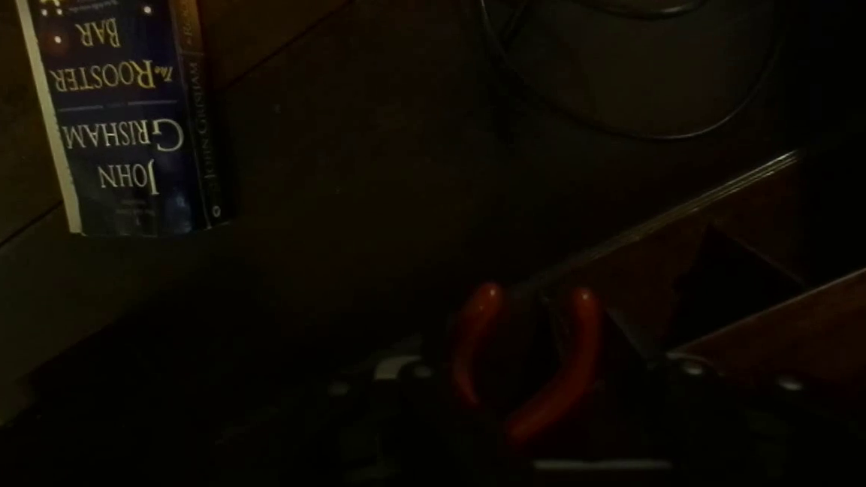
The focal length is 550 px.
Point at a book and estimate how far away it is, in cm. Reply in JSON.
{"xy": [116, 51], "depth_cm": 33.9}
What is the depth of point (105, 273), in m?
0.435
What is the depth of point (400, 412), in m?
0.110
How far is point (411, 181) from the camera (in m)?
0.388
